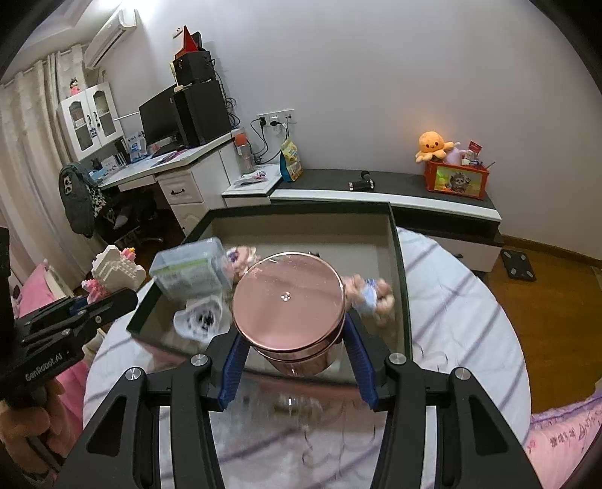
From where the picture was taken, point (339, 120) is about 109 centimetres away.
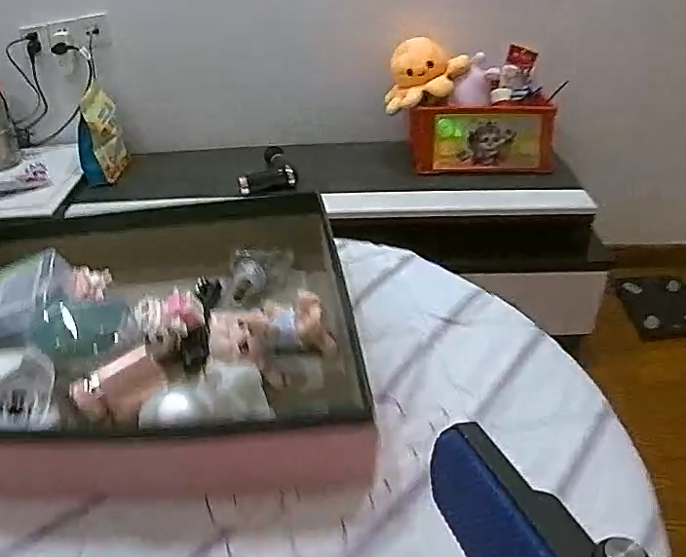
From where the picture was taken, point (638, 264) is about 172 centimetres away.
